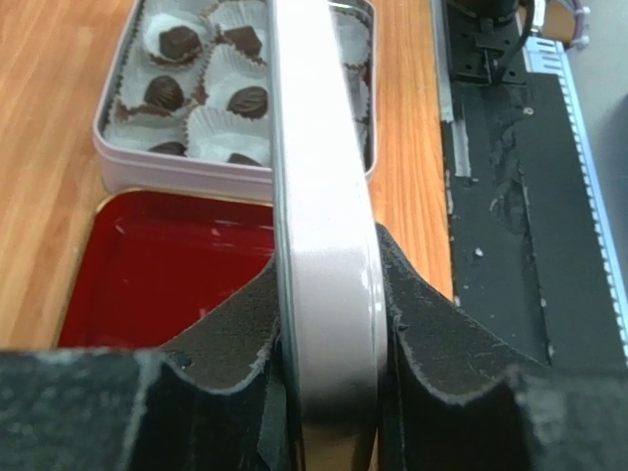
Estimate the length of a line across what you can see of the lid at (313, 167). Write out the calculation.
Physical size ≈ 1.4 cm
Edge pixels: (273, 170), (363, 164)
Size in the image = √((363 - 273)² + (170 - 164)²) = 90 px
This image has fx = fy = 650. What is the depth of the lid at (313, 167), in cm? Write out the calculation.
Depth = focal length · physical size / size in the image = 650 · 1.4 / 90 = 10.1 cm
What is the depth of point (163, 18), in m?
0.521
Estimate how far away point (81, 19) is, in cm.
52.5
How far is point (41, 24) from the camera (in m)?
0.514
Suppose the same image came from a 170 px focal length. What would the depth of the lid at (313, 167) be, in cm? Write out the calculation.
Depth = focal length · physical size / size in the image = 170 · 1.4 / 90 = 2.6 cm
